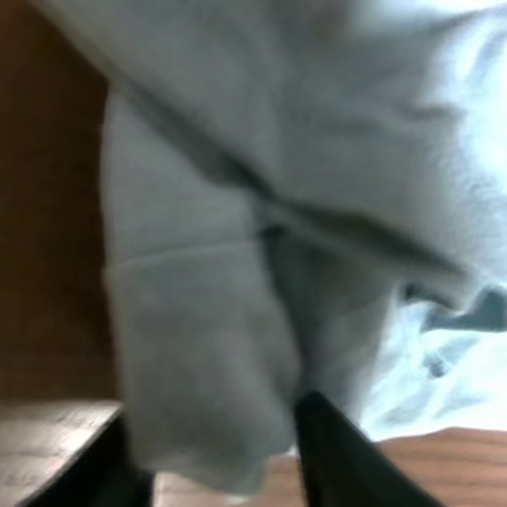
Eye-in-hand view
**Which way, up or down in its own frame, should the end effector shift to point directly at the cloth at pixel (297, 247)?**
up

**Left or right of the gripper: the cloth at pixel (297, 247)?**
right

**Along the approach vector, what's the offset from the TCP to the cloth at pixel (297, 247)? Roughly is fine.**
0.02 m

